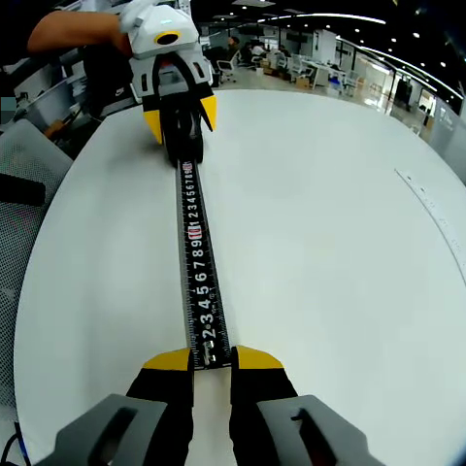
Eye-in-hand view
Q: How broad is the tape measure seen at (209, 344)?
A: About 1.0 inches.
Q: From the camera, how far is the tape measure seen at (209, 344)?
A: About 4.6 inches.
